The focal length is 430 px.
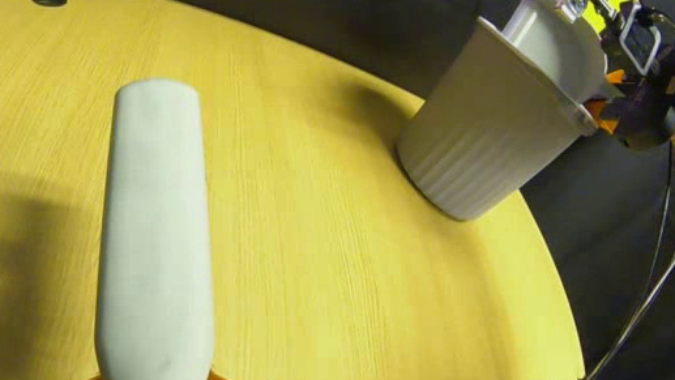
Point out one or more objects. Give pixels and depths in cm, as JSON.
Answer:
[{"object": "white ribbed garbage bin", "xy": [485, 128], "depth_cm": 52.5}]

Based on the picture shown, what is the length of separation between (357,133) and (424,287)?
27.4cm

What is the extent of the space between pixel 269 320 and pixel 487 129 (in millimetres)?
383

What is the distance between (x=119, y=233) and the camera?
0.108 metres

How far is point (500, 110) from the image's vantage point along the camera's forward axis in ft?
1.647

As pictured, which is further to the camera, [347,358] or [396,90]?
[396,90]

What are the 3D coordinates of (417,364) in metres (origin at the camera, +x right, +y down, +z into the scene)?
(0.095, 0.187, 0.381)

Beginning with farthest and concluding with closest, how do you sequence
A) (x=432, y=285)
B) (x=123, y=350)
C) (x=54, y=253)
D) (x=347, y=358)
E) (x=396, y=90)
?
(x=396, y=90) > (x=432, y=285) > (x=347, y=358) > (x=54, y=253) > (x=123, y=350)

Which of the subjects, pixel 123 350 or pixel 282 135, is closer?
pixel 123 350

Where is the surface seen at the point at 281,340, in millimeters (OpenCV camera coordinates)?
(-36, 133, 310)

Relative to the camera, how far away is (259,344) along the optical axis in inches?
11.63

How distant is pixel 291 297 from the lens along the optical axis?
1.131ft

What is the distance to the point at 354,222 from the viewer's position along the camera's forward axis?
0.466m

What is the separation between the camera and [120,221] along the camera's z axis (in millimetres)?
110

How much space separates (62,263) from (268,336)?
16.9 cm

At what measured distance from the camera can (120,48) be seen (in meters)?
0.457

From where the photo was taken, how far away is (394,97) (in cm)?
83.0

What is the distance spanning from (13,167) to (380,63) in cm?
70.5
